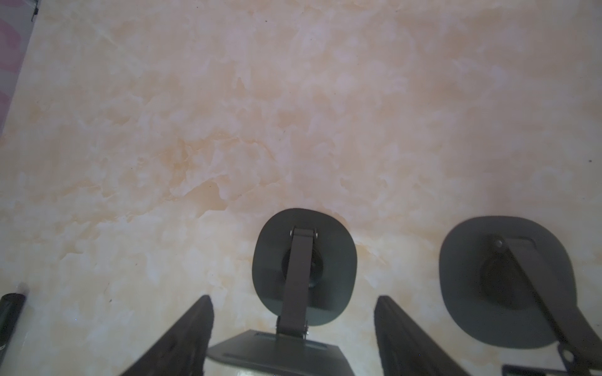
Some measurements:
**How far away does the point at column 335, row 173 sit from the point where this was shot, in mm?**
175 millimeters

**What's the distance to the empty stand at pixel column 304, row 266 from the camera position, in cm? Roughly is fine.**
14 centimeters

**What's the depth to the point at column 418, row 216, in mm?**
161 millimeters

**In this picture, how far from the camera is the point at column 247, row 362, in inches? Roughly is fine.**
3 inches

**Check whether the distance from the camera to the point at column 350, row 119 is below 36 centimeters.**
Yes

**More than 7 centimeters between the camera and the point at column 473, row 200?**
Yes

